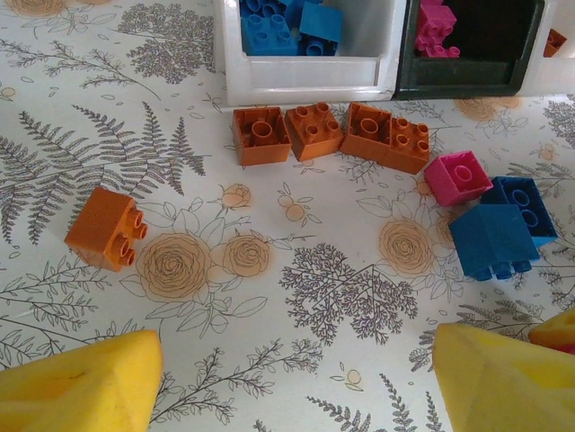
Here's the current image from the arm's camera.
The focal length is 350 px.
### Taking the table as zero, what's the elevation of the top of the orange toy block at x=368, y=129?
24 millimeters

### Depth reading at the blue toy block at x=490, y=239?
212 millimeters

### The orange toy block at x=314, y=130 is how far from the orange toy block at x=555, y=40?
305 millimeters

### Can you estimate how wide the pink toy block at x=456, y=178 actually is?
38 millimeters

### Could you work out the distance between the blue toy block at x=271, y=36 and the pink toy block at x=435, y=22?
163 millimeters

